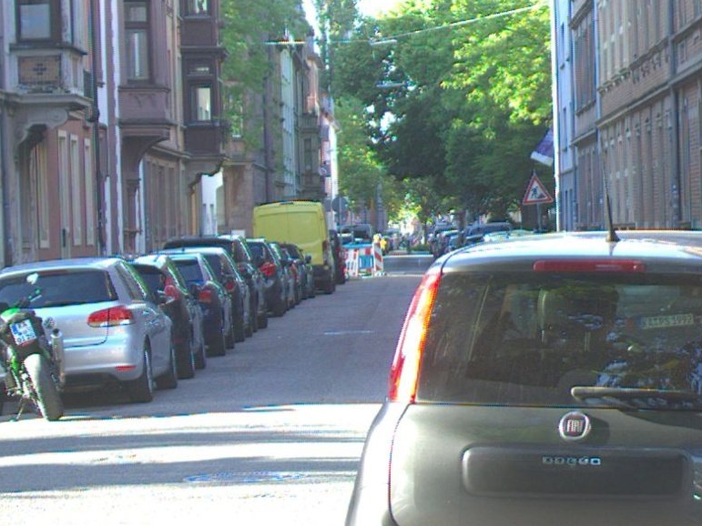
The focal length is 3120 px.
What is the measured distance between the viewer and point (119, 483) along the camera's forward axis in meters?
19.0

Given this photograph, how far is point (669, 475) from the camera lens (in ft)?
30.1

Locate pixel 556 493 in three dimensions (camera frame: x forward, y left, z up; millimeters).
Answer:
(9324, -616, -688)

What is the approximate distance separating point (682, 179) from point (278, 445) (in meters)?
45.7

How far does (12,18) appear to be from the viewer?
52.1 metres

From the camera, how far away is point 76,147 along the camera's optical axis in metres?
59.5

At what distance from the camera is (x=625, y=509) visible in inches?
363

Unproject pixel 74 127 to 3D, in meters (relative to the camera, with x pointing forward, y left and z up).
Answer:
(59.62, 5.25, 2.55)

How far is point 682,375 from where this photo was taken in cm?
926

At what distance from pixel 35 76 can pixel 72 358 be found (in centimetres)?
2543

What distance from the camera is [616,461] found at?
9215 millimetres

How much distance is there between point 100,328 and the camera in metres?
30.3

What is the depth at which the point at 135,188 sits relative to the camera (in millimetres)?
71217

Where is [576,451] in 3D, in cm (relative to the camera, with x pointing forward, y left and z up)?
(926, -67, -56)
